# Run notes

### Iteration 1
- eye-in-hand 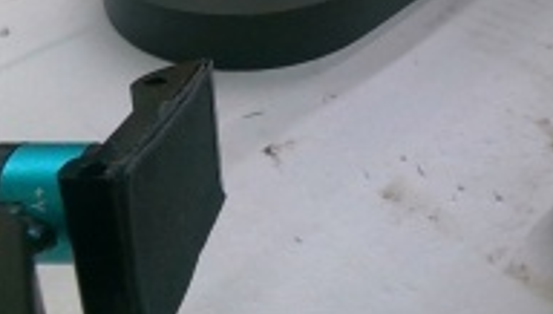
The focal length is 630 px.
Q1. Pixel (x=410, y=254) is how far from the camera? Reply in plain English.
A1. Along the camera's viewing axis, pixel (x=410, y=254) is 8.3 inches out.

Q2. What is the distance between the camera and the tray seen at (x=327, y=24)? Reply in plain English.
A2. The tray seen at (x=327, y=24) is at a depth of 10.9 inches.

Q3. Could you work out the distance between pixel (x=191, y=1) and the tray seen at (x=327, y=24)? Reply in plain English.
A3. The tray seen at (x=327, y=24) lies at a distance from pixel (x=191, y=1) of about 3.3 inches.

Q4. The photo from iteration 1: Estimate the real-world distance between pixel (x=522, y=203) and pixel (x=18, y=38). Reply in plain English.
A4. The vector from pixel (x=522, y=203) to pixel (x=18, y=38) has a length of 9.5 inches.

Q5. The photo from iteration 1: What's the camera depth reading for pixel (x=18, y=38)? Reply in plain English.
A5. In camera coordinates, pixel (x=18, y=38) has a depth of 12.2 inches.


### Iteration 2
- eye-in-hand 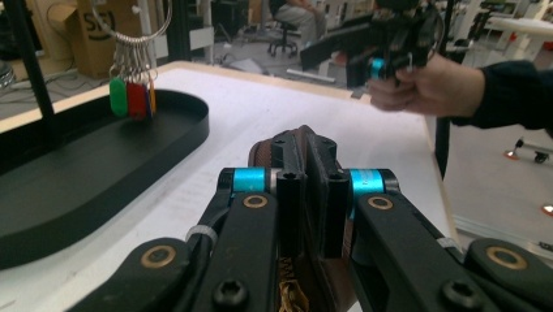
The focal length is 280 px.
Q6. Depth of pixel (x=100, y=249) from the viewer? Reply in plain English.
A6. Pixel (x=100, y=249) has a depth from the camera of 8.3 inches.

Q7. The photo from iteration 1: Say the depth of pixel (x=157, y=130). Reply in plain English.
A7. The z-distance from the camera to pixel (x=157, y=130) is 3.5 inches.

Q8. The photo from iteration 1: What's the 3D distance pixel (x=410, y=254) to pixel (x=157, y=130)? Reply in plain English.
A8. Pixel (x=157, y=130) lies at a distance from pixel (x=410, y=254) of about 5.6 inches.

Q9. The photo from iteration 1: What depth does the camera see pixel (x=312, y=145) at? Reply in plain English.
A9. Measured from the camera, pixel (x=312, y=145) is 9.8 inches away.

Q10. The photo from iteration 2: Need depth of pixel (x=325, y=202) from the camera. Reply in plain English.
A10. The distance between the lens and pixel (x=325, y=202) is 3.2 inches.

